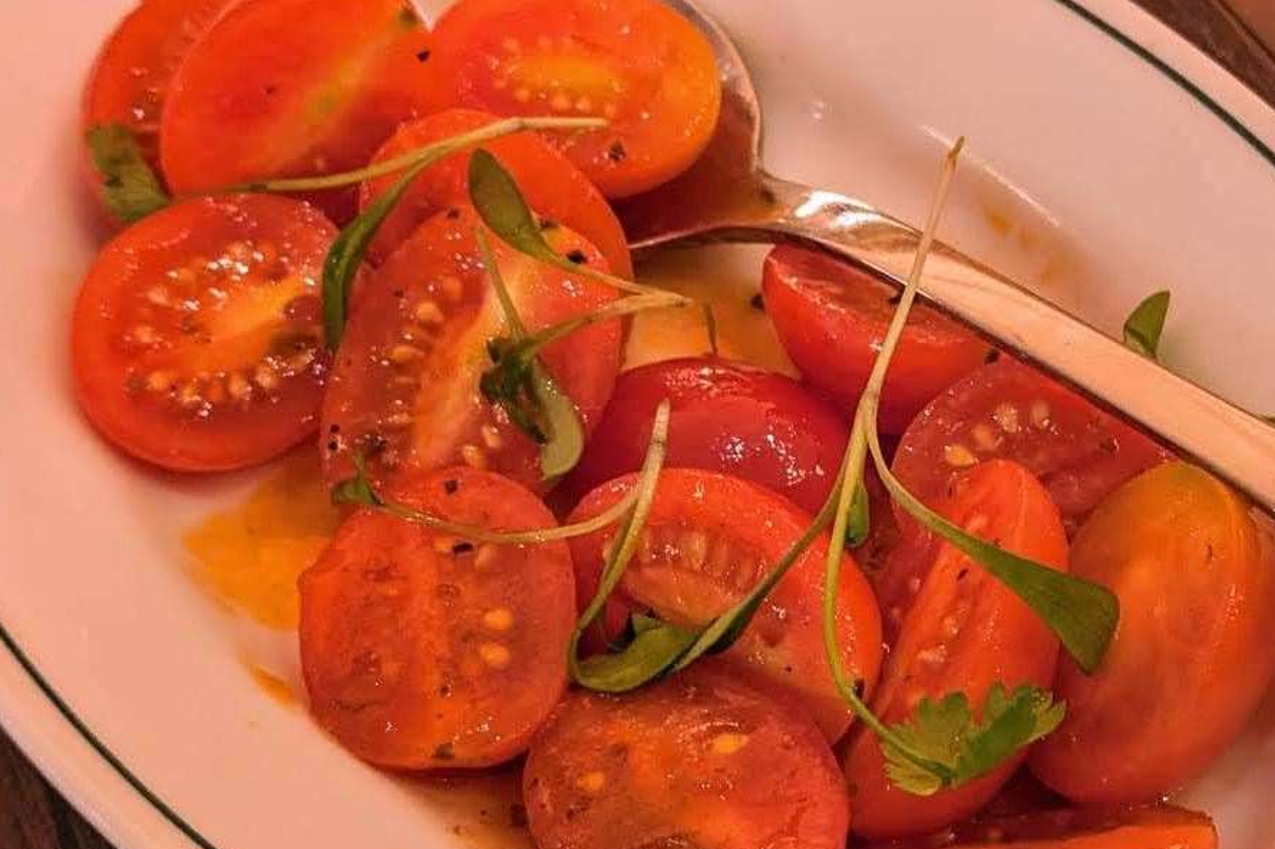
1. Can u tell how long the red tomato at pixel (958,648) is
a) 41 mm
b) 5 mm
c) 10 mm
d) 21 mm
a) 41 mm
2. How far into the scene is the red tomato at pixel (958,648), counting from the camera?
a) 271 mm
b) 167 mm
a) 271 mm
